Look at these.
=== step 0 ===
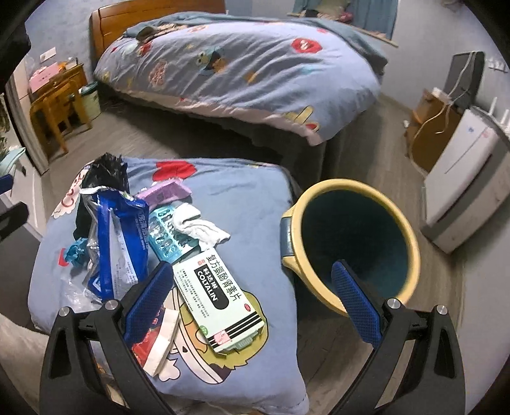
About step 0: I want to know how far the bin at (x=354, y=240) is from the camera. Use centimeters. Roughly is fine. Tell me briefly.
Around 42 cm.

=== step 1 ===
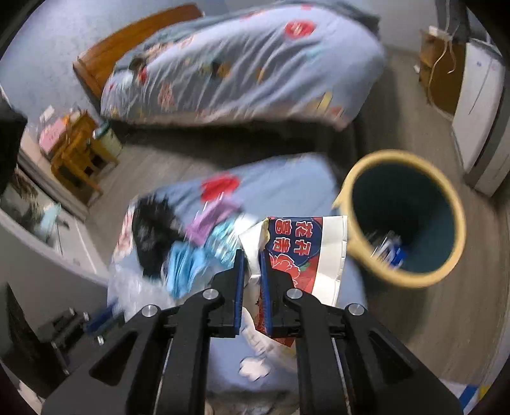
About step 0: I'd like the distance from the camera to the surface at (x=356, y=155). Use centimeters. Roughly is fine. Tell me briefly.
Looks like 89 cm.

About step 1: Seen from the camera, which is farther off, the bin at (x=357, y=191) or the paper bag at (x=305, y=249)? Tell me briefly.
The bin sits farther back.

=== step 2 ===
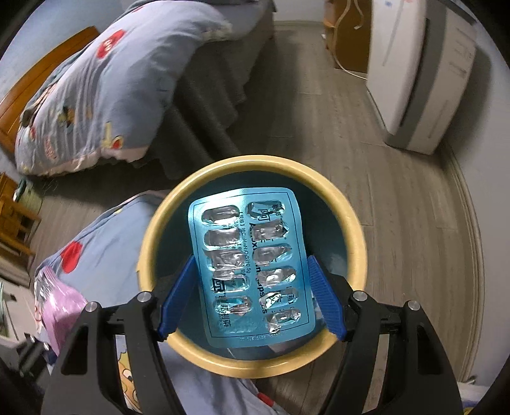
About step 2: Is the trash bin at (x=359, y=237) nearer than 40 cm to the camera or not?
yes

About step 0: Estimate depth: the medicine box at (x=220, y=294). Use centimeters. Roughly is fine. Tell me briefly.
I'd say 22 cm.

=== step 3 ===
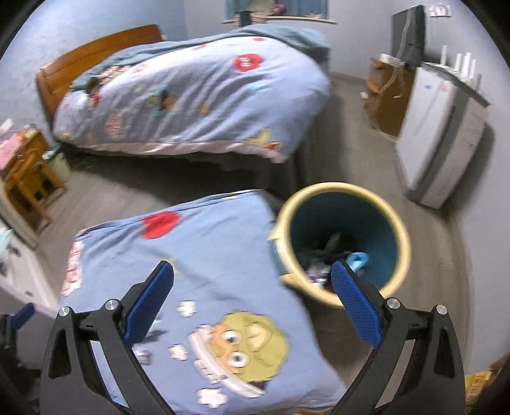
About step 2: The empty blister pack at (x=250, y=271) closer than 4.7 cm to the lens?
no

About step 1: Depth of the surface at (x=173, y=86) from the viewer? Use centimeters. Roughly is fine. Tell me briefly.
About 66 cm from the camera.

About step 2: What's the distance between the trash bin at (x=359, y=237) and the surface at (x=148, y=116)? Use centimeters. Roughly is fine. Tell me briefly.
Straight line: 28 cm.

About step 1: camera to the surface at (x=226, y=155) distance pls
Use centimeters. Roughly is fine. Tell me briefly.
It's about 83 cm away.

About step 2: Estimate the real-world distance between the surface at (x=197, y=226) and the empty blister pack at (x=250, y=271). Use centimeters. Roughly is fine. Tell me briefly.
I'd say 4 cm.

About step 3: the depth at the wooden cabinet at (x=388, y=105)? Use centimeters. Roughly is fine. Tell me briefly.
Around 92 cm.

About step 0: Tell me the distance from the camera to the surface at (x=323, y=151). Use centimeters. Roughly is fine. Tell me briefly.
Its depth is about 47 cm.

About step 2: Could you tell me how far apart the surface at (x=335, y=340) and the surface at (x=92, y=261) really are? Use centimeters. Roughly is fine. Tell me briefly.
About 38 cm, straight-line.

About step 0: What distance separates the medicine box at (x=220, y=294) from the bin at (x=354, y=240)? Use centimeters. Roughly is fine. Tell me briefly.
roughly 35 cm

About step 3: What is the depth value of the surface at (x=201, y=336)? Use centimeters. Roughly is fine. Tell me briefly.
Roughly 25 cm.

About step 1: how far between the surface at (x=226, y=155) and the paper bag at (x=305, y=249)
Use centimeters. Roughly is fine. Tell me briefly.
Straight line: 77 cm.

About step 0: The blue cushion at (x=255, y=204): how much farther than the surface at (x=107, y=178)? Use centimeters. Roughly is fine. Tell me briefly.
The blue cushion at (x=255, y=204) sits 11 cm further back.

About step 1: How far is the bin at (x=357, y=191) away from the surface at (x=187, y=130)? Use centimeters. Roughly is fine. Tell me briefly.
102 cm or so.

